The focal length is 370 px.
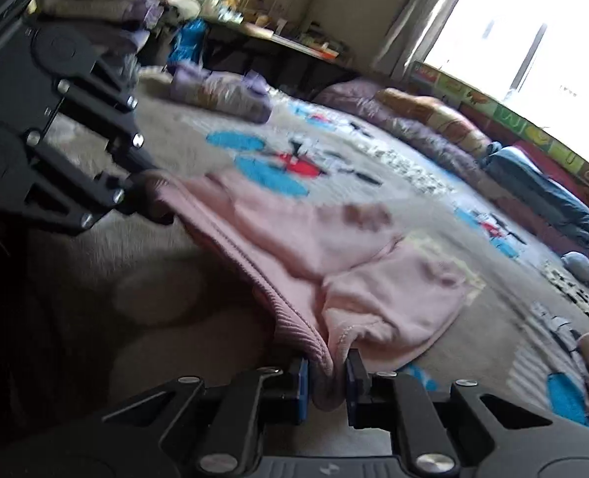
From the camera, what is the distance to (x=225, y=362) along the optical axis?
0.22 metres

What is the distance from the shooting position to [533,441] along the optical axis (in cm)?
5.3

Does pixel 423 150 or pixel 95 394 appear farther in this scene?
pixel 423 150

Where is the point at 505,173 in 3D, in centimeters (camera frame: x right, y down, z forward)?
(80.8, -27.1, 124.5)

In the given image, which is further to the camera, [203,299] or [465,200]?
[465,200]

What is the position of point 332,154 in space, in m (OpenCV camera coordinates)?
(0.077, -0.177, 0.758)

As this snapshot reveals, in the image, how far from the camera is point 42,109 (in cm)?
14.8

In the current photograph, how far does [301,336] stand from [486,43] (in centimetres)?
216.1

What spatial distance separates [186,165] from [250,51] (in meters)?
2.12

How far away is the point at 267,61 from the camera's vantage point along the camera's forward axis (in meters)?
2.33

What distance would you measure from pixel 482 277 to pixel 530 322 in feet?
0.35

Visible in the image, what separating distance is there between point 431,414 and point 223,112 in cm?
72.3

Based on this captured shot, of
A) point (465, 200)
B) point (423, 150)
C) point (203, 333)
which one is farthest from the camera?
point (423, 150)

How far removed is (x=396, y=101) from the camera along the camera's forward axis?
1.59 meters

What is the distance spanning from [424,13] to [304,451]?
6.929 ft

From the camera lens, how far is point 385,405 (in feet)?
0.28

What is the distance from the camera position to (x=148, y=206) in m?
0.20

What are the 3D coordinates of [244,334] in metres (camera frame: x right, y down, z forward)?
(-0.035, 0.065, 0.249)

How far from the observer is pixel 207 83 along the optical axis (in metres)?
0.68

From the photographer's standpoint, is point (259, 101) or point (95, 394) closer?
point (95, 394)

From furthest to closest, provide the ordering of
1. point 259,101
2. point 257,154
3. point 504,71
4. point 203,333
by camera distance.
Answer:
point 504,71, point 259,101, point 257,154, point 203,333

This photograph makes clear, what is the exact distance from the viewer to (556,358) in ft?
1.27

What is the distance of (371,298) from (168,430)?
20.6 centimetres
